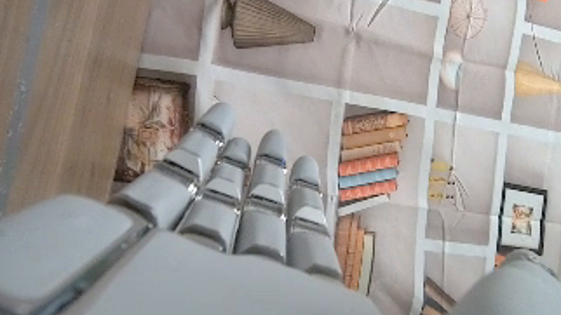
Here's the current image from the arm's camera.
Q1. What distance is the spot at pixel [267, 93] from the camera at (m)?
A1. 0.572

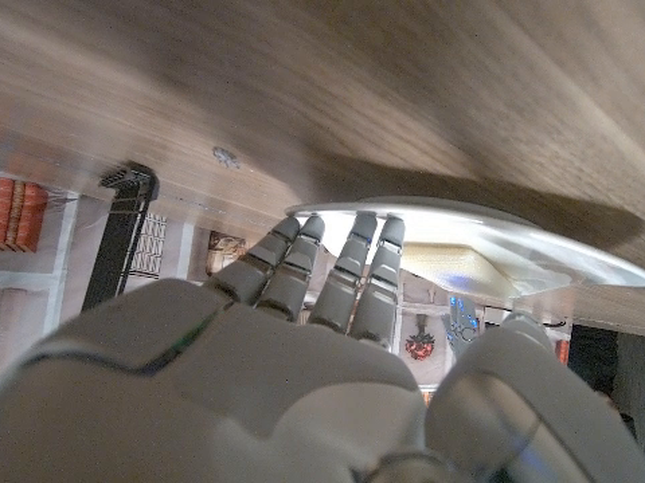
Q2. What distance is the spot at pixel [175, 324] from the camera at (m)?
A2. 0.064

